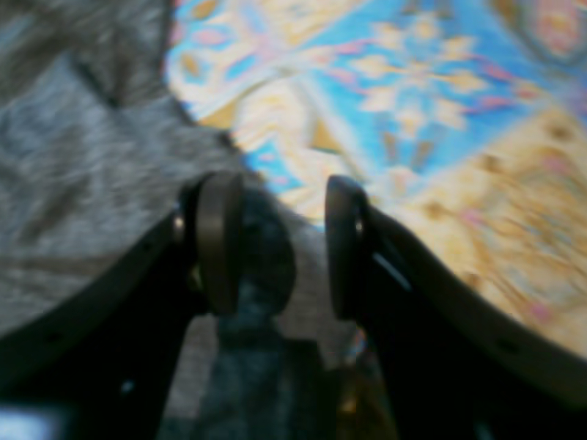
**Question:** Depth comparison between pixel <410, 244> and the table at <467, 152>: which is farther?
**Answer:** The table at <467, 152>.

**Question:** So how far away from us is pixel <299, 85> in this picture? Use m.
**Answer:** 0.162 meters.

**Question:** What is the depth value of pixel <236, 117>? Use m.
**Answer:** 0.159 meters.

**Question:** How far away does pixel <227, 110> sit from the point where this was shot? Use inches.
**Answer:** 6.3 inches.

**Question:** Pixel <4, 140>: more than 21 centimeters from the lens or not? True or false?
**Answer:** False.

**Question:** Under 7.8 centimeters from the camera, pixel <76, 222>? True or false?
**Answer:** False.

